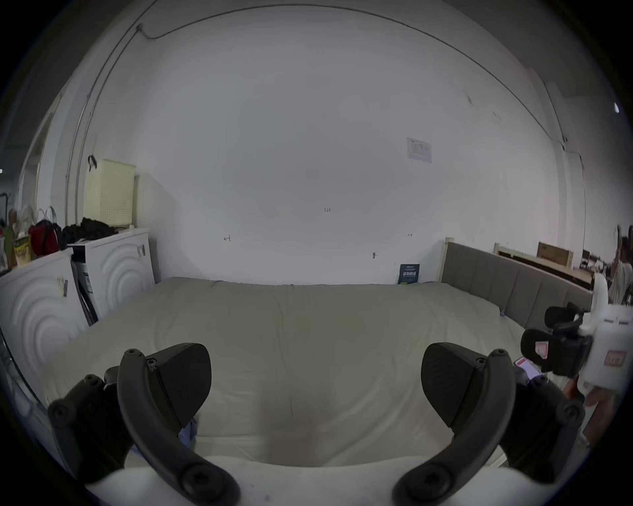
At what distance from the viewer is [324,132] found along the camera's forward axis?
104.3cm

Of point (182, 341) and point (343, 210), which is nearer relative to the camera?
point (182, 341)

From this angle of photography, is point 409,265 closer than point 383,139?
No

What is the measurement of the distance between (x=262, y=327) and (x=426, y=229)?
4.134ft

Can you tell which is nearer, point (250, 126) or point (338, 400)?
point (338, 400)

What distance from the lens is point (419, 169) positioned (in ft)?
3.728

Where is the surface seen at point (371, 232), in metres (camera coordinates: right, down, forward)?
(0.365, -0.144, 1.203)

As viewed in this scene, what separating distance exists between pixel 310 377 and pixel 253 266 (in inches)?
34.25

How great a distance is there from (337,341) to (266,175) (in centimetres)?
99.4

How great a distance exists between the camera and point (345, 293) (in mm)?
1034

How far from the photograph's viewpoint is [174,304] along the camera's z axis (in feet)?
2.329

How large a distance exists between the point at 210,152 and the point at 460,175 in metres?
1.907

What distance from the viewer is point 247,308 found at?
0.798 m

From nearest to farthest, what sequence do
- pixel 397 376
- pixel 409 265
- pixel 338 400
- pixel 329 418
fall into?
1. pixel 329 418
2. pixel 338 400
3. pixel 397 376
4. pixel 409 265

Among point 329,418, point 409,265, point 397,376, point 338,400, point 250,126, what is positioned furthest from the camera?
point 409,265

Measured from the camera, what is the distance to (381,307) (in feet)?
2.859

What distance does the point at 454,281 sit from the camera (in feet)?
3.507

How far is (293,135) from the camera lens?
103.1 cm

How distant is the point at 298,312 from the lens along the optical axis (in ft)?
2.655

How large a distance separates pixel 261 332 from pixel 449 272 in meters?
1.276

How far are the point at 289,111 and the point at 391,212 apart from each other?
3.147ft

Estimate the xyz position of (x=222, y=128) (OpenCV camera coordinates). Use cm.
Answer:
(-62.9, -83.7, 96.9)

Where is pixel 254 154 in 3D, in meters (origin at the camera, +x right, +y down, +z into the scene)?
(-0.392, -0.631, 1.036)
